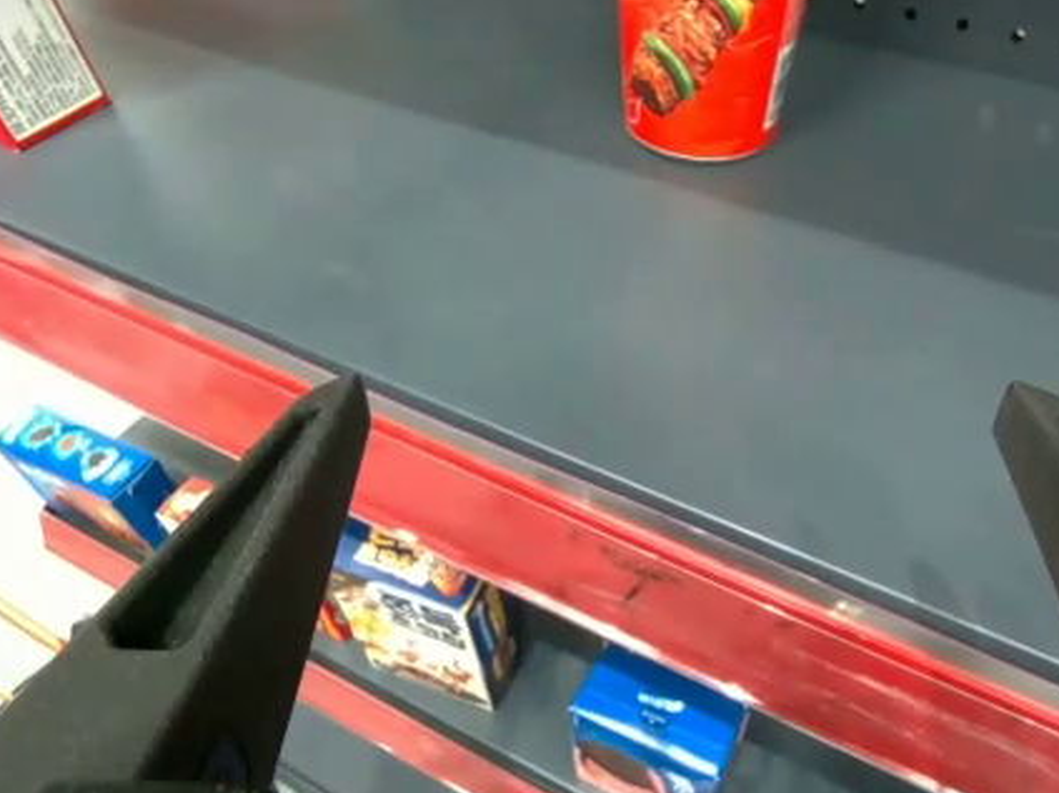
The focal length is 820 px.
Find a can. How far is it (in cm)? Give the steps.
Pixel: (709, 28)
Endpoints: (624, 70), (787, 70)
Size in pixels = 787 − 624 = 163 px
Physical size ≈ 6.2 cm
Distance from the camera = focal length × physical size ÷ size in pixels = 820 × 6.2 ÷ 163 = 31.2 cm
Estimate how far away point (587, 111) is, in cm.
35.5
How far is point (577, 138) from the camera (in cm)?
34.2
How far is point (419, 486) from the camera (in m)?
0.257
